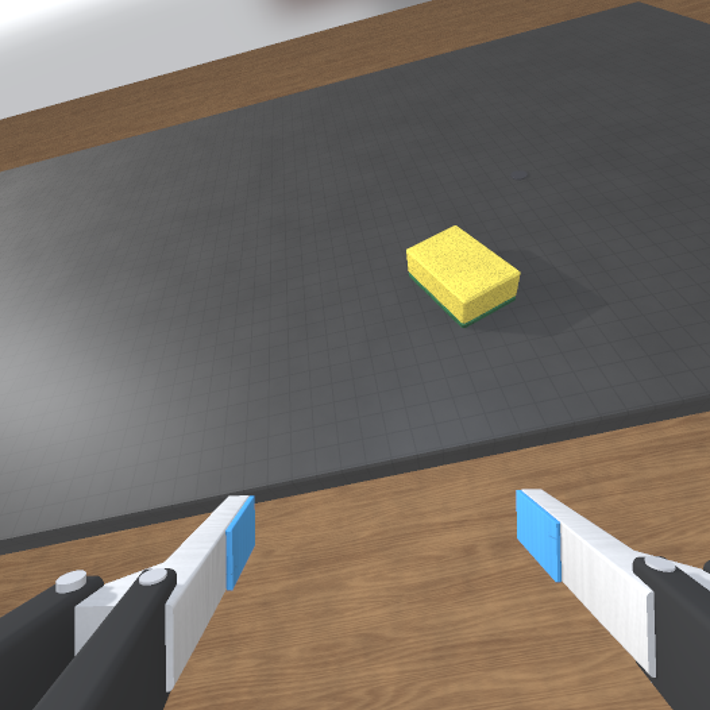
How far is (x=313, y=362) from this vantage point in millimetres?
363

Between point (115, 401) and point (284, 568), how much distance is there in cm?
66.6

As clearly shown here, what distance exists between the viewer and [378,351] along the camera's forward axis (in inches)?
14.01

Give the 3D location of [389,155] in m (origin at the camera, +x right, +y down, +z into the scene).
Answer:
(0.052, -0.304, 0.574)

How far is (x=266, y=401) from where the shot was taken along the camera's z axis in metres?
0.346

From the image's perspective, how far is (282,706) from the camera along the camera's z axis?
0.737 metres

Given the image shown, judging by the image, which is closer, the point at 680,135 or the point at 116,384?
the point at 116,384

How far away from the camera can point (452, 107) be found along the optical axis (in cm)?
63.4

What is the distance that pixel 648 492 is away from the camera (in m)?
0.831

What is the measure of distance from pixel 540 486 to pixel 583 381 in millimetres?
685

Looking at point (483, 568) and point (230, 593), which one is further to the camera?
point (230, 593)

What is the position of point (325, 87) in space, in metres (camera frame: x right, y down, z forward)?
(-0.063, -0.575, 0.806)

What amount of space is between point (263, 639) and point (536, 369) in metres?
0.829

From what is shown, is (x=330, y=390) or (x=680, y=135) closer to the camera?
(x=330, y=390)

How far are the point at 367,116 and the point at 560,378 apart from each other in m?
0.596

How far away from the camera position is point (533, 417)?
29.1cm

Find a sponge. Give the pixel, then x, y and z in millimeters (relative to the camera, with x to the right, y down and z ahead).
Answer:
[462, 276], at (97, -72, 343)

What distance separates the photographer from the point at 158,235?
0.560 metres
